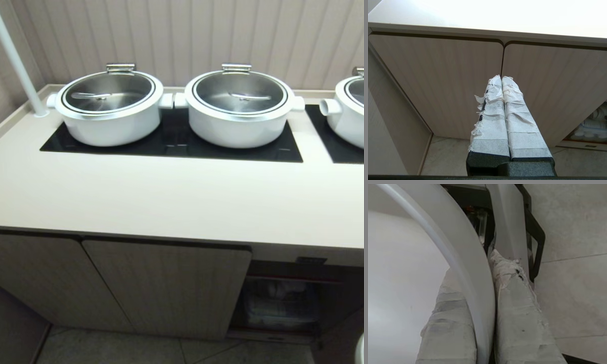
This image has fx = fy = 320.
Distance of point (604, 327) from camera < 0.8 metres? Return a boolean.

false

Compare point (565, 304) with point (521, 206): which one is closer to the camera? Answer in a sentence.

Between point (565, 304) and point (521, 206), the one closer to the camera is point (521, 206).

Is it more than 2 metres from the camera to point (560, 209)? Return a boolean.

false

Range to point (556, 292)? Answer in a sentence.

The picture puts point (556, 292) at a depth of 1.25 metres.

Guess how far point (566, 325) is from the lens. Answer in a sentence.

The distance between the lens and point (566, 325) is 1.30 metres.

Based on this photo, what's the distance between point (521, 206) and point (560, 209)? Answer in a sentence.

Going straight from point (521, 206) to point (560, 209) covers 0.26 metres.

Say the depth of point (548, 272). Answer in a sentence.

The camera depth at point (548, 272) is 1.22 metres.

